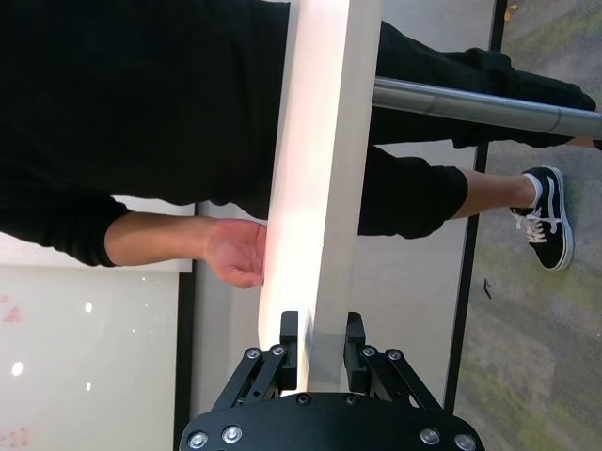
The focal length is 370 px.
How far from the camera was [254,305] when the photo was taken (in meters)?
1.28

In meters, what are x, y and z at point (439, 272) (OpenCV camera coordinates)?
(0.534, 0.159, 1.376)

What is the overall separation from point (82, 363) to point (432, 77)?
1.32 m

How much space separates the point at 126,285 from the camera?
47.64 inches

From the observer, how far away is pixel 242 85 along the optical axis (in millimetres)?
468

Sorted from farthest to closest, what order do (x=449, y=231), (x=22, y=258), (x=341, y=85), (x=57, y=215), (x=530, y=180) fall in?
(x=449, y=231) → (x=22, y=258) → (x=530, y=180) → (x=57, y=215) → (x=341, y=85)

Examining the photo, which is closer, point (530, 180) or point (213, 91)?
point (213, 91)

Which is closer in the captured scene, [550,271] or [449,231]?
[550,271]

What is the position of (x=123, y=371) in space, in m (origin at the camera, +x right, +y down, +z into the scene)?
(-0.588, 0.484, 1.246)

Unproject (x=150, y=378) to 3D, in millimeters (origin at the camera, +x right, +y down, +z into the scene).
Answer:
(-501, 512, 1261)

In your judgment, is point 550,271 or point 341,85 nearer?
point 341,85

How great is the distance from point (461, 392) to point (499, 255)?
56.2 centimetres

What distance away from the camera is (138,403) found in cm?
126.8

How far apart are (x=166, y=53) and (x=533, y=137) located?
0.65 meters

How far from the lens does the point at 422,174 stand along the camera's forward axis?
73.1 centimetres

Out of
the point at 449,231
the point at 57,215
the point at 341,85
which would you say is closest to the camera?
the point at 341,85

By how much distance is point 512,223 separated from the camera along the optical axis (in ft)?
3.84

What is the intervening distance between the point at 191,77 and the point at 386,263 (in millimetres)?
1055

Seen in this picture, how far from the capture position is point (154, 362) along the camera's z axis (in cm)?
125.6

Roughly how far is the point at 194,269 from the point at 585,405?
3.729ft

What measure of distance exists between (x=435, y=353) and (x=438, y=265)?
0.35m

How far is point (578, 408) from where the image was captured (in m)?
0.91

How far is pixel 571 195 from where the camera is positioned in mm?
958
